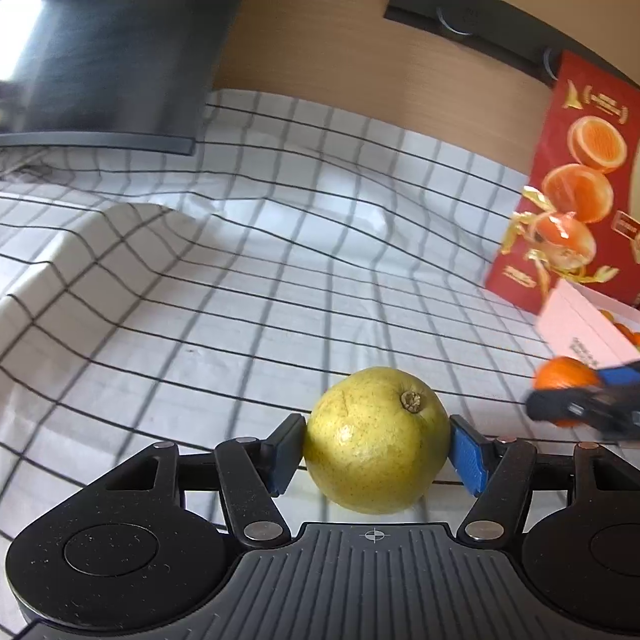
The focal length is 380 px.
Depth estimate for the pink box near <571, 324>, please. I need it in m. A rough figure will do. The depth is 0.35 m.
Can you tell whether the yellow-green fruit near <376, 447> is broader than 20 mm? yes
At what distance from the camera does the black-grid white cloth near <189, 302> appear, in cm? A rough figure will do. Roughly 25 cm from the viewpoint.
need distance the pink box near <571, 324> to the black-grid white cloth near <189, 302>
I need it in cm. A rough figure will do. Roughly 35 cm in a straight line.
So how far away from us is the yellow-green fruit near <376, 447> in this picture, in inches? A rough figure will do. Its depth is about 5 in.
